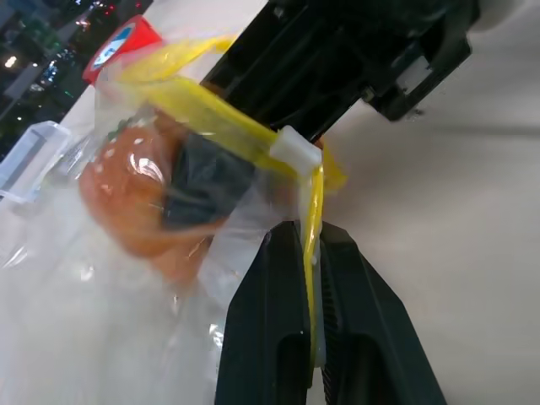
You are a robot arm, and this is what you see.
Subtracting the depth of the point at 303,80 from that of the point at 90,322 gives 11 cm.
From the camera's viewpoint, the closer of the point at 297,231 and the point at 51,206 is the point at 297,231.
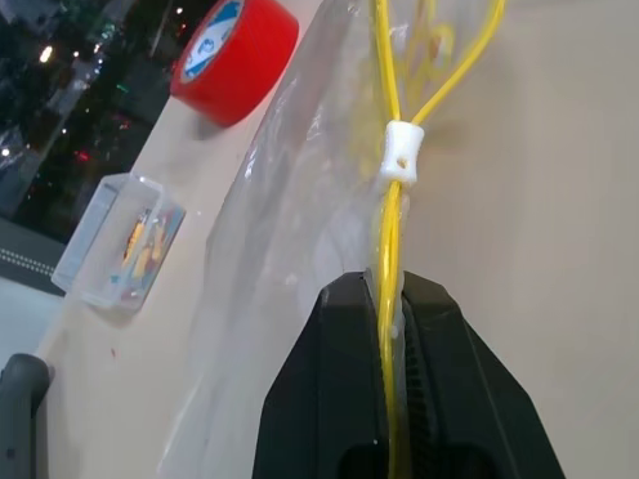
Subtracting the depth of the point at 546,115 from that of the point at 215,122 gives 24 cm.
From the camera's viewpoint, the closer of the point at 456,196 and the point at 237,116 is the point at 456,196.
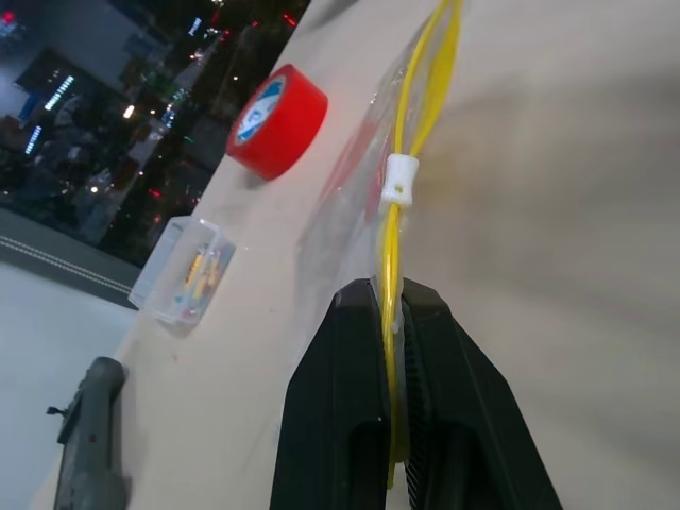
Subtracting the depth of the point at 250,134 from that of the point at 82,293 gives 28 cm.
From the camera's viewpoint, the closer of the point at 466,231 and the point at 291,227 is the point at 466,231.
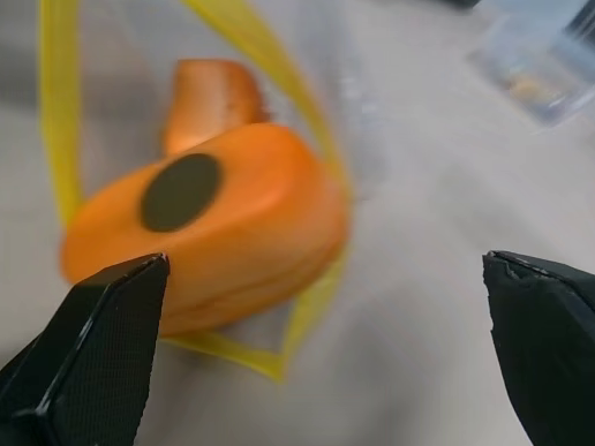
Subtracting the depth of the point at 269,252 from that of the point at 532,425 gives -2 cm.
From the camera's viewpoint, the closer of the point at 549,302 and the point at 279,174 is the point at 549,302.
